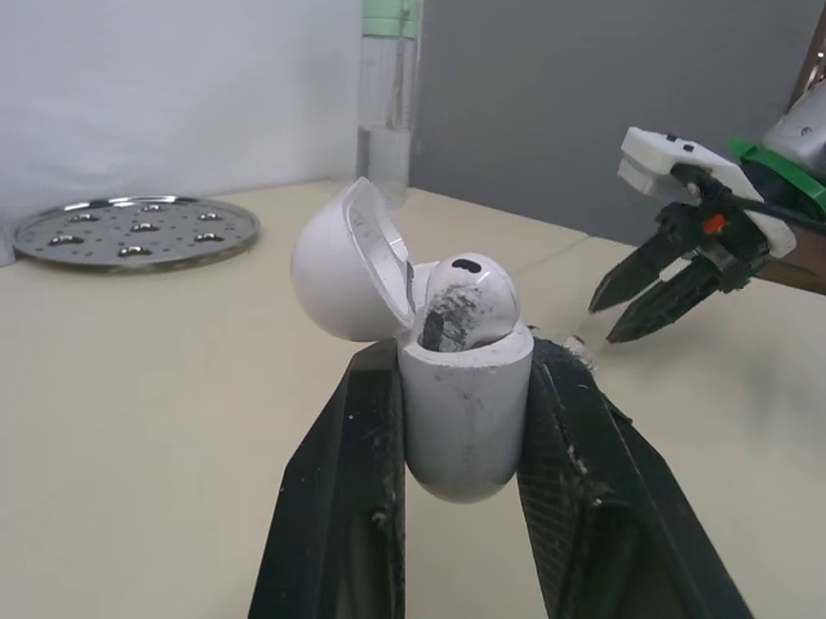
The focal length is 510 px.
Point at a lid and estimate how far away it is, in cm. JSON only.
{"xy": [351, 270], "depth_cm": 7.3}
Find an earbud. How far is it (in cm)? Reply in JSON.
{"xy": [471, 302], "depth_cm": 7.3}
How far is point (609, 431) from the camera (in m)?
0.065
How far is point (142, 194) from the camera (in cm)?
58.2
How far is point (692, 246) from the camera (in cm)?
28.4
